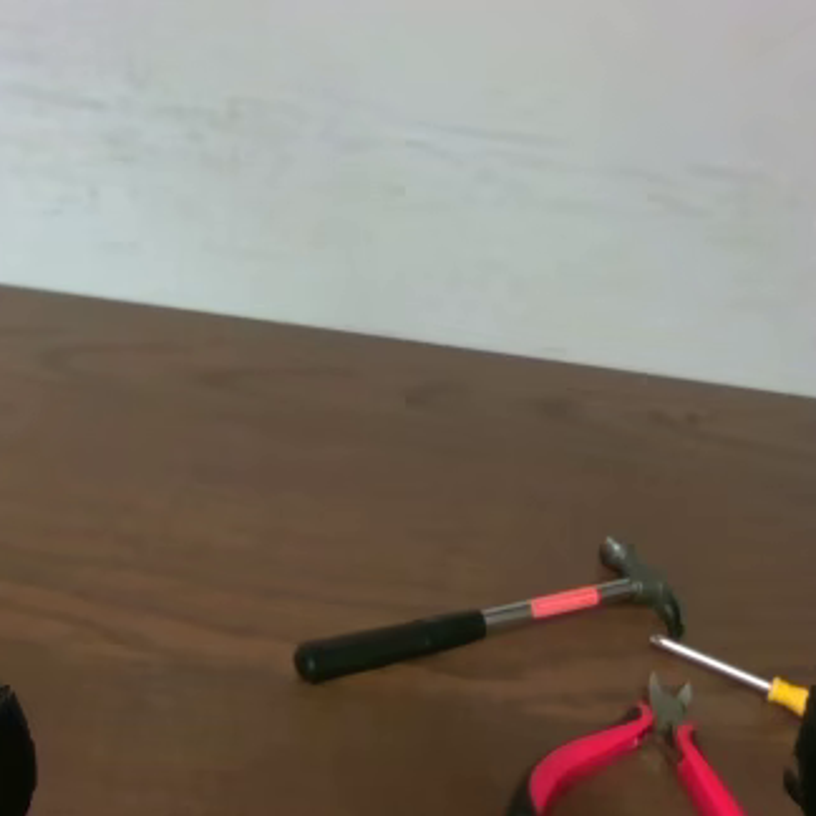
Were the hammer located at (341, 656) and the pliers located at (653, 721) swapped, would the camera then see the hammer located at (341, 656) to the left or right of the pliers located at (653, 721)?
right
If a scanner bar swept this photo starting at its right side, which would it pass over later, the hammer located at (341, 656) or the pliers located at (653, 721)?
the hammer
